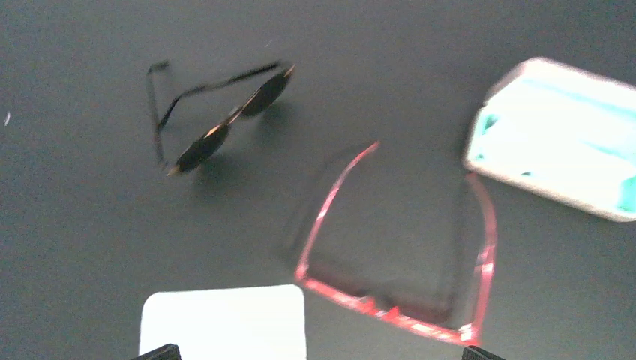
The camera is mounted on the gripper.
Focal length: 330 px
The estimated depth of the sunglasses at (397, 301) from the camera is 28.1 cm.
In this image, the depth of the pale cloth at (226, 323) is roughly 27.4 cm.
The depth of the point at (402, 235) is 29.8 cm.
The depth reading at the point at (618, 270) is 29.1 cm.
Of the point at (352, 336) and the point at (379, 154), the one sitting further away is the point at (379, 154).
